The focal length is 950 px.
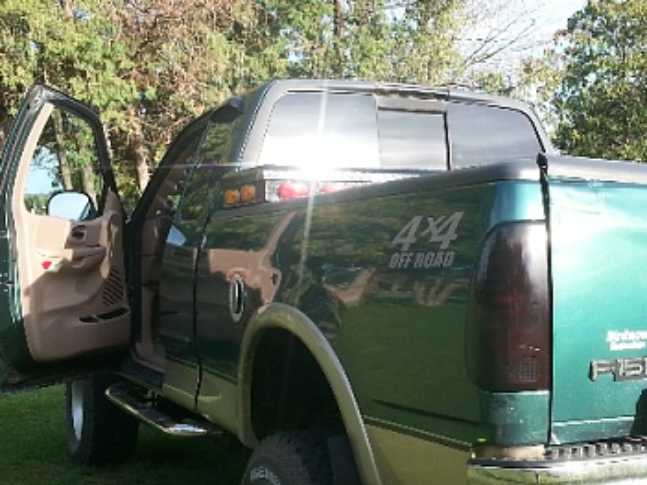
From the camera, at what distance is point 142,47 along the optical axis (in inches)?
715

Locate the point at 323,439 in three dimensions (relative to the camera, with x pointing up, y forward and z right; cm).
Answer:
(-63, 301, 0)

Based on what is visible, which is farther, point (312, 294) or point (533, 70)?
point (533, 70)

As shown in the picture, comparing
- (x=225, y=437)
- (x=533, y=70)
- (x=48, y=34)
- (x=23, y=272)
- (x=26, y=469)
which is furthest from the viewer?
(x=533, y=70)

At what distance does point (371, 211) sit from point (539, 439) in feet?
2.78

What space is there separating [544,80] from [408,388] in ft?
67.8

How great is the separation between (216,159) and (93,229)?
1458mm

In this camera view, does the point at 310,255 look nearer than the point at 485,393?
No

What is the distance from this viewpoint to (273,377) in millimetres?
3470

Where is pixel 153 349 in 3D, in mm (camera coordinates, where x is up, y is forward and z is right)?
(-571, 5119, -895)

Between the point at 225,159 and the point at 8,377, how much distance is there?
1.98 metres

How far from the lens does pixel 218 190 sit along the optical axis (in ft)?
13.4

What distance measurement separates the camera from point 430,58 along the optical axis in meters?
21.7

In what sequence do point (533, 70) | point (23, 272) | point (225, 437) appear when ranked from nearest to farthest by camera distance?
point (225, 437) → point (23, 272) → point (533, 70)

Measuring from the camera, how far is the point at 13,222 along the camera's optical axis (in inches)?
202

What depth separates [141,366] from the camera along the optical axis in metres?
5.04

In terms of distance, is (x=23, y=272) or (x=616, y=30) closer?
(x=23, y=272)

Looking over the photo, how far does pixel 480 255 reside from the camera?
2.15m

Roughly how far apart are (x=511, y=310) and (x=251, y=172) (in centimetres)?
200

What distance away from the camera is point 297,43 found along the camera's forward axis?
75.4ft

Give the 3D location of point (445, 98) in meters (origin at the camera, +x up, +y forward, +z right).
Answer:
(0.71, 4.72, 0.60)

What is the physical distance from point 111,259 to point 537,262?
3.80 metres

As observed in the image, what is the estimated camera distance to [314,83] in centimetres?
441
